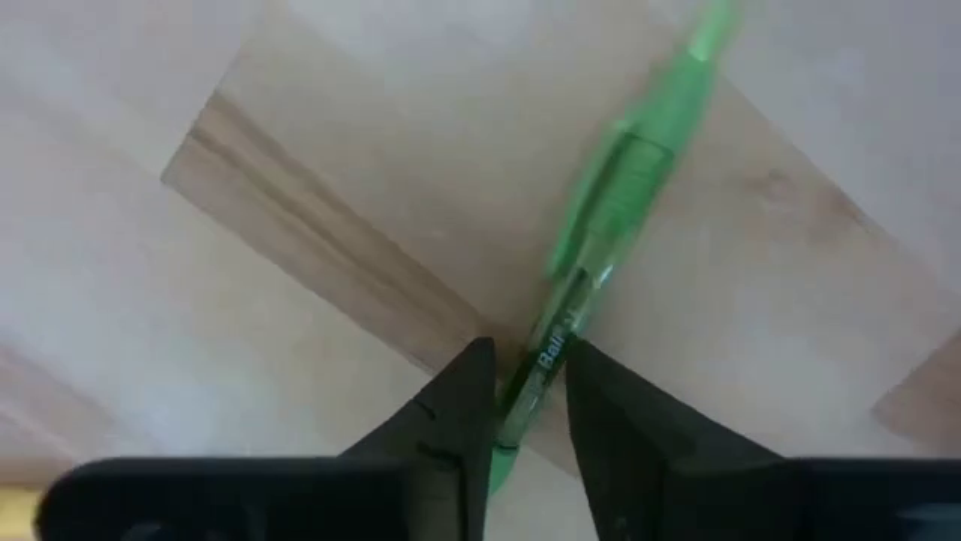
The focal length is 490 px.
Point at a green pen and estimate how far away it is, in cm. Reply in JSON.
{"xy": [646, 143], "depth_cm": 9.0}
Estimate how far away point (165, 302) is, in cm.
9.5
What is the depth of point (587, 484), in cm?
8.7
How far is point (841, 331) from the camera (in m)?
0.102
